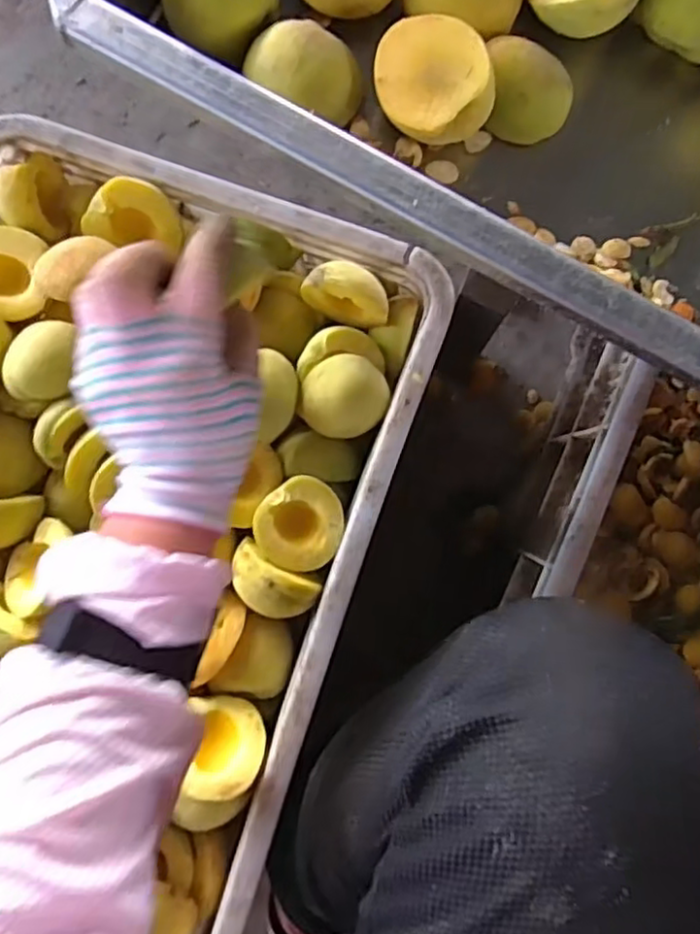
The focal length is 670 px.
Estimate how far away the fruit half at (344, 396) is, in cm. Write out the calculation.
Edge pixels: (300, 397), (390, 397)
True size ≈ 6.3 cm
Size in pixels = 390 - 300 = 90 px
Depth = focal length * true size / size in pixels = 670 * 6.3 / 90 = 46.9 cm
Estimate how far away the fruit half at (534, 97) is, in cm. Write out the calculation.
Edge pixels: (523, 37), (523, 146)
True size ≈ 5.8 cm
Size in pixels = 146 - 37 = 109 px
Depth = focal length * true size / size in pixels = 670 * 5.8 / 109 = 35.7 cm
